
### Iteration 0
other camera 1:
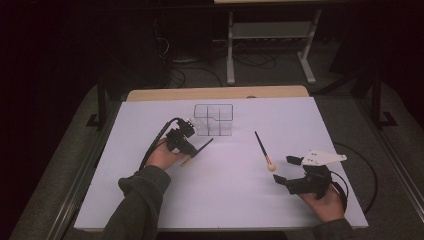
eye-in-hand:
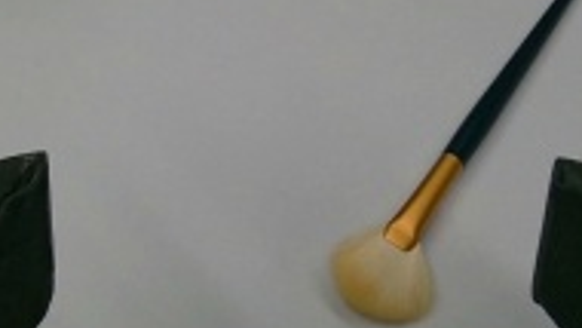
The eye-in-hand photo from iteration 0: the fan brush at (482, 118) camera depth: 20.6 cm
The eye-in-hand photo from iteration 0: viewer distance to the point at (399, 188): 19.3 cm

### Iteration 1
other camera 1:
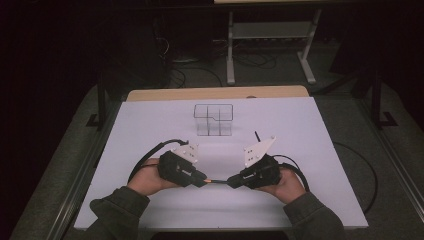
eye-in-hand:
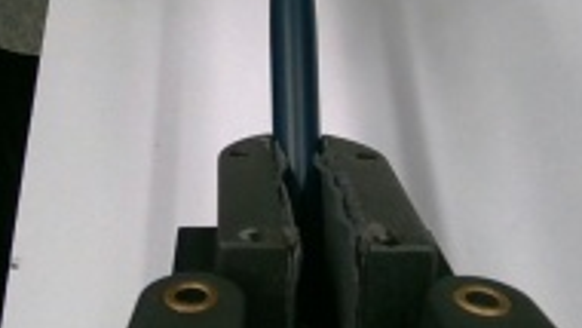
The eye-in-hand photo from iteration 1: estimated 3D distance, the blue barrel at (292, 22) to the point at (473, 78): 14.7 cm
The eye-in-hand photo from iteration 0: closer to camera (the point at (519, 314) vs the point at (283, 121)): the point at (519, 314)

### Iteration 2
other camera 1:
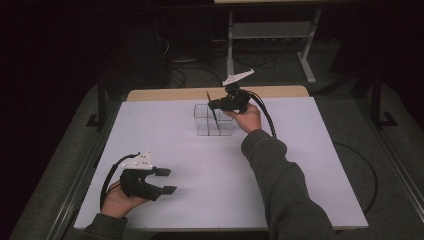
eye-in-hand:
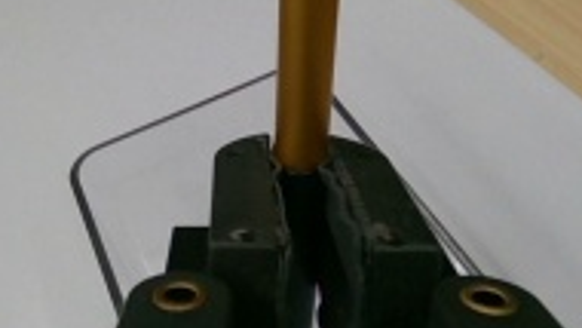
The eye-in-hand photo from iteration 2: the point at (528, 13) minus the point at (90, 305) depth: 11.4 cm
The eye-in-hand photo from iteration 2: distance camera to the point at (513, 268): 23.8 cm
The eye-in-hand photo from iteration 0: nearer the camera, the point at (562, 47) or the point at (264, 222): the point at (264, 222)
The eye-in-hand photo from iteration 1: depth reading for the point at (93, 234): 20.4 cm
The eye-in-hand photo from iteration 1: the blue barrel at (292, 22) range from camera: 9.8 cm
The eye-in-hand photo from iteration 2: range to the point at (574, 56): 33.3 cm
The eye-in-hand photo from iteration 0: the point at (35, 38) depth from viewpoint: 23.7 cm
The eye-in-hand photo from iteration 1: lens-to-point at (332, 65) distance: 23.6 cm
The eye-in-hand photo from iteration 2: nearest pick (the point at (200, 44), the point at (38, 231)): the point at (38, 231)
